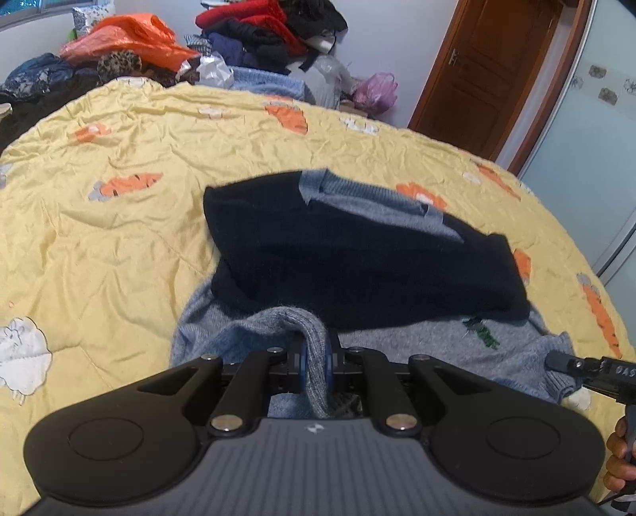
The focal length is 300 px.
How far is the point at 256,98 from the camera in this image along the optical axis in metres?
0.631

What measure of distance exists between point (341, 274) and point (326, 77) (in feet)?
5.924

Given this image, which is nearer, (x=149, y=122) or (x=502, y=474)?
(x=502, y=474)

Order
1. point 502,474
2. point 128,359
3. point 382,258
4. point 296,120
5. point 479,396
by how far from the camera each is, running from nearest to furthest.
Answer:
point 502,474
point 479,396
point 128,359
point 382,258
point 296,120

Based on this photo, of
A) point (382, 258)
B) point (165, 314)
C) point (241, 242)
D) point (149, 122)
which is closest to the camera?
point (165, 314)

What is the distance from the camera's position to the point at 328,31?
5.218 ft

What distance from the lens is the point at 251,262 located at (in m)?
0.235

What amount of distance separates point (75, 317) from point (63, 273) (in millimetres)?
51

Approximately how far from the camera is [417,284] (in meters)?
0.273

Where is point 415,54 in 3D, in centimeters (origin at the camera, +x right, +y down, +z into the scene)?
(79.2, -164.5, 180.9)

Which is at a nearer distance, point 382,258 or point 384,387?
point 384,387

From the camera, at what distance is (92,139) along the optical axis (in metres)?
0.326

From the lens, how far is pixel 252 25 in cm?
120.8

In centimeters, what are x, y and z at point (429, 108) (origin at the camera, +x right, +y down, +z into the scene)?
(92.9, -126.1, 204.0)

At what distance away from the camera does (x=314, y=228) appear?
11.07 inches

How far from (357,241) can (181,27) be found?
105.06 inches

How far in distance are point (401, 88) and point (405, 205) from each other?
85.70 inches

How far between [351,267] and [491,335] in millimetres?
174

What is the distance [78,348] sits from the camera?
160 mm

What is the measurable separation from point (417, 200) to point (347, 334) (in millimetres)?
270

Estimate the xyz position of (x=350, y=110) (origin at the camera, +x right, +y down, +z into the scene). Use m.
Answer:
(0.244, -1.047, 1.836)

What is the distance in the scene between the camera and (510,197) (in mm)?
629

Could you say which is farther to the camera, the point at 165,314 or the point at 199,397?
the point at 165,314
